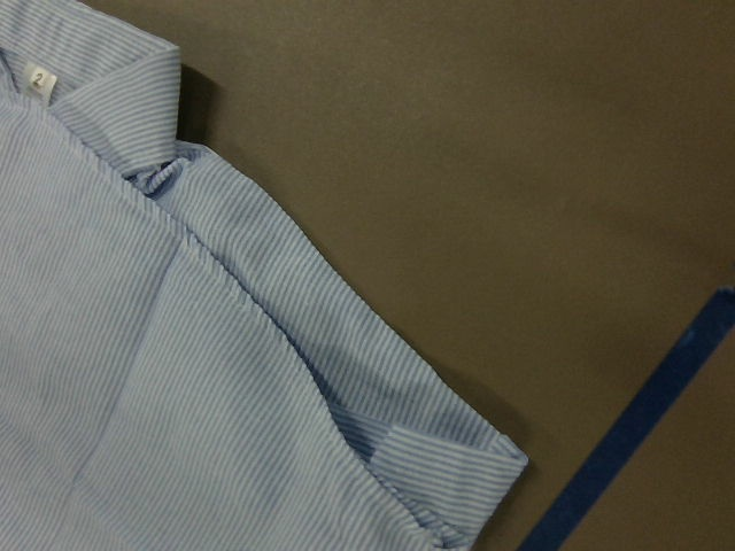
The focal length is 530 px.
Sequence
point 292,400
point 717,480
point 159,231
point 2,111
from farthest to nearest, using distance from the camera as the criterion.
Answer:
1. point 2,111
2. point 159,231
3. point 292,400
4. point 717,480

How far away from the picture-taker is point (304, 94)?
0.221 m

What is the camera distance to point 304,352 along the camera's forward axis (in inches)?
8.48

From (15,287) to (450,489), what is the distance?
0.726 feet

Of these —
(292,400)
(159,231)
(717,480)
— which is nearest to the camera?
(717,480)

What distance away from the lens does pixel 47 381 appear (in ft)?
0.820

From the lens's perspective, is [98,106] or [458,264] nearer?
[458,264]

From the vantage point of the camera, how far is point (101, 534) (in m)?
0.237

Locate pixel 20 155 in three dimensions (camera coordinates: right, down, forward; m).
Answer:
(-0.171, -0.058, 0.260)

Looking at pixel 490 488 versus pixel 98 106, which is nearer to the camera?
pixel 490 488

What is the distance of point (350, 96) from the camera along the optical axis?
214 millimetres

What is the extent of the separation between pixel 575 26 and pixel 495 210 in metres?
0.069

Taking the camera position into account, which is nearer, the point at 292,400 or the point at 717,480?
the point at 717,480

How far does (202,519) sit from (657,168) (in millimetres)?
219

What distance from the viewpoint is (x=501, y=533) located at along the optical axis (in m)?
0.192

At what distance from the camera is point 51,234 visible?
0.819 feet

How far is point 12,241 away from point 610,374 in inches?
10.70

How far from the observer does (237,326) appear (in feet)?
0.716

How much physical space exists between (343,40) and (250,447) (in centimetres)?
16.8

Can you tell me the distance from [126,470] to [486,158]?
0.203 meters

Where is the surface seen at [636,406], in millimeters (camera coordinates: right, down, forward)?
(90, 45, 178)

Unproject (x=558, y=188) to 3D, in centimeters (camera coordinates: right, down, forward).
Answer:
(6.7, -3.0, 18.7)

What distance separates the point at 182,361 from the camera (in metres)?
0.224
